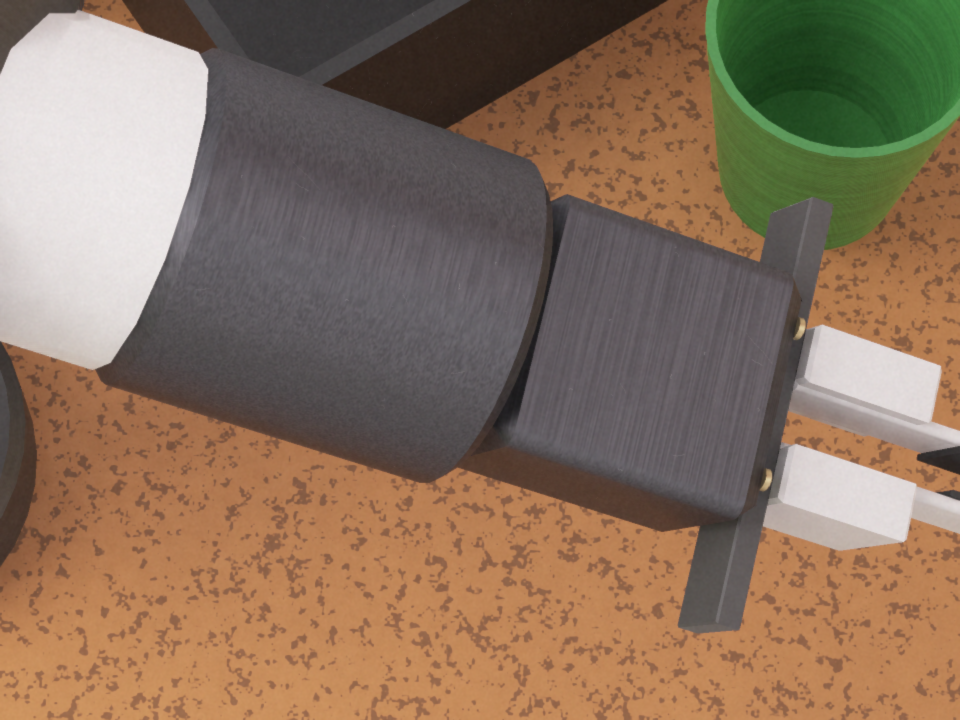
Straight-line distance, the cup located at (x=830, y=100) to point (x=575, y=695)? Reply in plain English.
It's about 213 millimetres.
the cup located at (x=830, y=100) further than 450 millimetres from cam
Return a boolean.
True
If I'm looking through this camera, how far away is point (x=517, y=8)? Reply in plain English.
Looks like 871 millimetres.
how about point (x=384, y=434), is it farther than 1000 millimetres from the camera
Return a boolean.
False
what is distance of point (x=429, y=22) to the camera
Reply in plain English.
844 millimetres from the camera.
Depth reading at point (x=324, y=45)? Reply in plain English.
Estimated at 922 millimetres.
